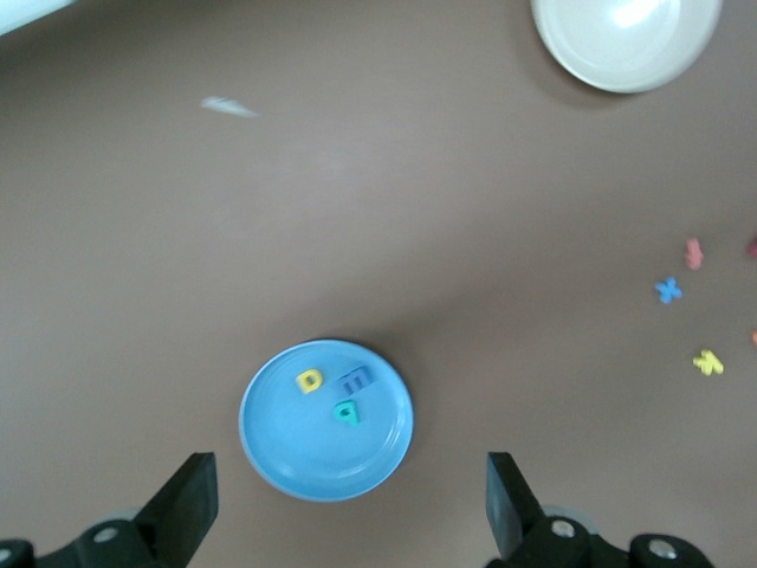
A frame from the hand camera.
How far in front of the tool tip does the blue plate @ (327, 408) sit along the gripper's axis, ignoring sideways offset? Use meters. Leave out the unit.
0.369
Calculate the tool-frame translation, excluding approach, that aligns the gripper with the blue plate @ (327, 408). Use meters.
left 0.056; down 0.112
